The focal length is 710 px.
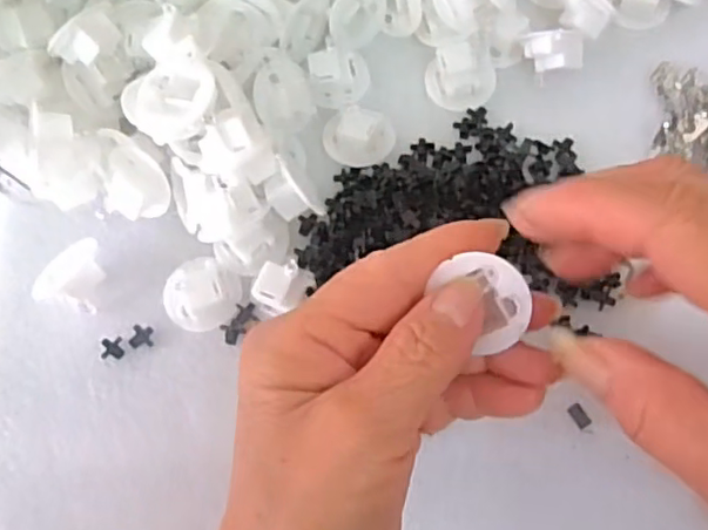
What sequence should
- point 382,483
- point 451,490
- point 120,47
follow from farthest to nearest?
1. point 120,47
2. point 451,490
3. point 382,483

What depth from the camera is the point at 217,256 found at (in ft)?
1.031

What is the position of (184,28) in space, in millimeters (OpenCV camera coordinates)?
(-70, -98, 299)

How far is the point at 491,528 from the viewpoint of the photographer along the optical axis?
278 millimetres

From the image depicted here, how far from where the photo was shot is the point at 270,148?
0.300 meters

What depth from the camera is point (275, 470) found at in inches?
7.48

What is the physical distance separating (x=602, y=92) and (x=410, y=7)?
99 millimetres

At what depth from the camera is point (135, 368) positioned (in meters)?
0.304

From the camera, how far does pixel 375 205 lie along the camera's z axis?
12.21 inches

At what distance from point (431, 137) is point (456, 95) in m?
0.023

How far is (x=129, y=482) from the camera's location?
0.953ft

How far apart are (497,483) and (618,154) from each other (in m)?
0.155

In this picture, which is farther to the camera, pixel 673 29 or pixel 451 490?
pixel 673 29

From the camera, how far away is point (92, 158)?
310mm

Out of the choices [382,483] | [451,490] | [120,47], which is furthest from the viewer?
[120,47]

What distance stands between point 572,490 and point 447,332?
0.114m

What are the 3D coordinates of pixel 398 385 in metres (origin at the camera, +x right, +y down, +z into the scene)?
(0.012, 0.032, 0.192)

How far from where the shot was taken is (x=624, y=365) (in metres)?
0.186

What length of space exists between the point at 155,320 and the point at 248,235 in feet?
0.179

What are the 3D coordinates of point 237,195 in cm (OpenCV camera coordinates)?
(-4.8, -2.9, 29.6)

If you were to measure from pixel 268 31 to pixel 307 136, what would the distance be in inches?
1.92

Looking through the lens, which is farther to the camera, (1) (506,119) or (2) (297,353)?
(1) (506,119)
